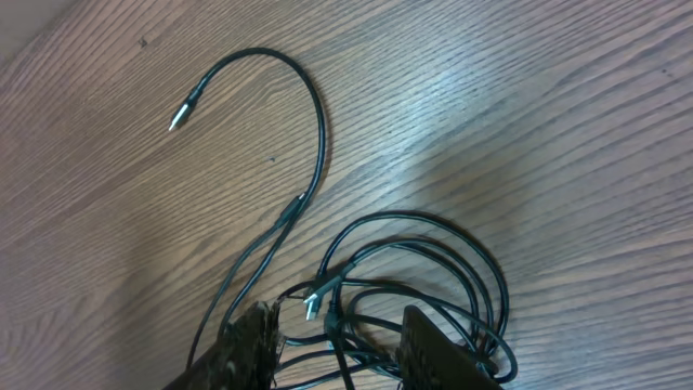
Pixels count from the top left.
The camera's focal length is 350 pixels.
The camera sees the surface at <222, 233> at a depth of 0.31 m.
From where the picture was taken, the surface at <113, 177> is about 0.34 m away.
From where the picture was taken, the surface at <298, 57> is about 0.27 m away.
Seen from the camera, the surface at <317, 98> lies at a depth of 0.27 m.
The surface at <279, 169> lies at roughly 0.29 m from the camera.
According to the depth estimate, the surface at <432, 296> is 0.27 m from the camera.
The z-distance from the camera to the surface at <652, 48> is 0.21 m.
